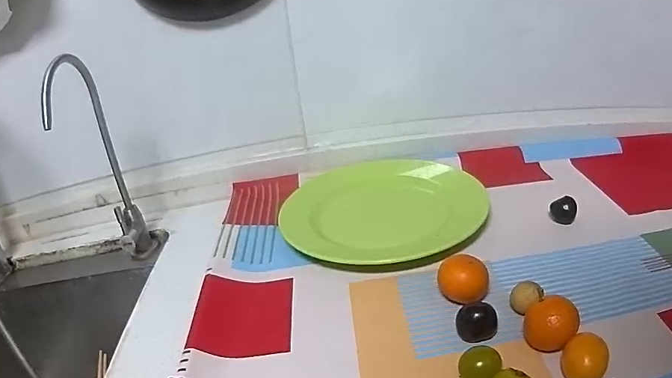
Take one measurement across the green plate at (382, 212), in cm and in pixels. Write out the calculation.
Real size ≈ 22.0 cm
Edges: (278, 224), (488, 200)
Size in the image = sqrt((488 - 278)^2 + (224 - 200)^2) = 211 px
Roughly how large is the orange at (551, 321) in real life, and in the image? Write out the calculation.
Real size ≈ 4.0 cm
Edges: (529, 344), (570, 302)
Size in the image = sqrt((570 - 529)^2 + (344 - 302)^2) = 59 px
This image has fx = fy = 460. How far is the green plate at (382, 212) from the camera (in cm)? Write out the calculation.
Depth = focal length * real size / size in the image = 460 * 22.0 / 211 = 48.0 cm
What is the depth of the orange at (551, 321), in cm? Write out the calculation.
Depth = focal length * real size / size in the image = 460 * 4.0 / 59 = 31.2 cm
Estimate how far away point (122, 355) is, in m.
0.34
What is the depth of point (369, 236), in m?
0.46
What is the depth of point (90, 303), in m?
0.50
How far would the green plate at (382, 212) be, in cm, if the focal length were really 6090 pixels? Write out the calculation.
Depth = focal length * real size / size in the image = 6090 * 22.0 / 211 = 635.0 cm
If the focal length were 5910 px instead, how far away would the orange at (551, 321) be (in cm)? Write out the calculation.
Depth = focal length * real size / size in the image = 5910 * 4.0 / 59 = 400.7 cm
